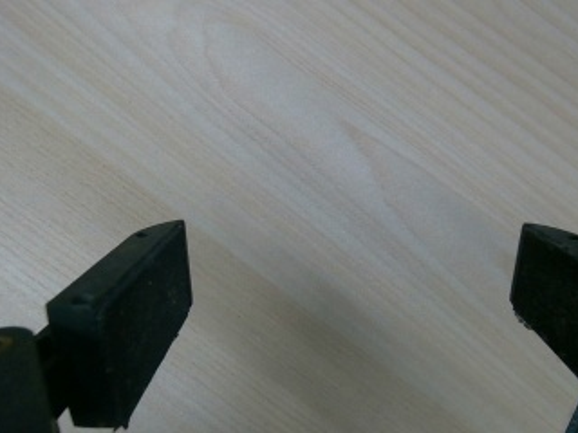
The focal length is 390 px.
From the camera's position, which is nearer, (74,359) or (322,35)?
(74,359)

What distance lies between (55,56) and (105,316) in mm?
129

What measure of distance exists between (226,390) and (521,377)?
0.11 meters

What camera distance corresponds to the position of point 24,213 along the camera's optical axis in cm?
14.1

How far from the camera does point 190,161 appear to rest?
0.15m

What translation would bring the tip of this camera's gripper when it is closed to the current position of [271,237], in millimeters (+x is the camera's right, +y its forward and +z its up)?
(-23, 35, -1)

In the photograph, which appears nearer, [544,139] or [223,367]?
[223,367]

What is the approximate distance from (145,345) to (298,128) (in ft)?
0.34

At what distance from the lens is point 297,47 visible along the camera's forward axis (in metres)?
0.16

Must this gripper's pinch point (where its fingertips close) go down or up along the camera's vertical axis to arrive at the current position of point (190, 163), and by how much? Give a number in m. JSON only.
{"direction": "up", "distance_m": 0.026}

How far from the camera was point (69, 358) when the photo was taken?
0.06 m

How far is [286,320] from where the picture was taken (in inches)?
5.59

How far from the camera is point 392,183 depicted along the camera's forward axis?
15.4 centimetres

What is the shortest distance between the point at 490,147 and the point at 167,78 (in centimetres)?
13.4

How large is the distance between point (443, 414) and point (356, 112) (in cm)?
12.0

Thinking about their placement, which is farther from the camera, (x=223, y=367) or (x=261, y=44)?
(x=261, y=44)

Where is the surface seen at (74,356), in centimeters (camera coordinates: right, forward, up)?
(-3.4, 6.4, -2.2)

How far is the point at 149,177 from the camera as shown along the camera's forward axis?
14.7 cm

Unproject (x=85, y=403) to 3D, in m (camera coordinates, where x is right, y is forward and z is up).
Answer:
(-0.033, 0.067, -0.031)

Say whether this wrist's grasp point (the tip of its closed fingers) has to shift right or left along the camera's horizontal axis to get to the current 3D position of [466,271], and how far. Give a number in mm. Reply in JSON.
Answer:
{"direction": "right", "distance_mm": 53}

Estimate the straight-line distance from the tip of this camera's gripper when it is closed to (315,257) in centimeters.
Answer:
3.7

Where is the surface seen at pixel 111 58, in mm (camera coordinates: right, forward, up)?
(-67, 153, 60)

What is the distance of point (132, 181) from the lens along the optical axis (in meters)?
0.15

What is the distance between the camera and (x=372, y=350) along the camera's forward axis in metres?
0.14

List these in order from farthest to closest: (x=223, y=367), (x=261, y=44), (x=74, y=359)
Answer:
(x=261, y=44) > (x=223, y=367) > (x=74, y=359)

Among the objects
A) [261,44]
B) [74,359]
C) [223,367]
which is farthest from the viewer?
[261,44]

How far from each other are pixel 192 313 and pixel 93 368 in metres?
0.07
